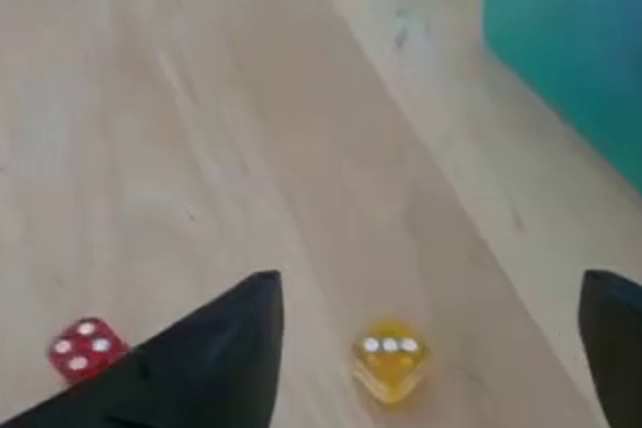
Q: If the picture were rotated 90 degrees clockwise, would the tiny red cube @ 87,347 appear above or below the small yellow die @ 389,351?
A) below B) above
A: B
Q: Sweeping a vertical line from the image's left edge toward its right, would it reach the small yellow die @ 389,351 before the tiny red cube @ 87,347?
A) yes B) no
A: B
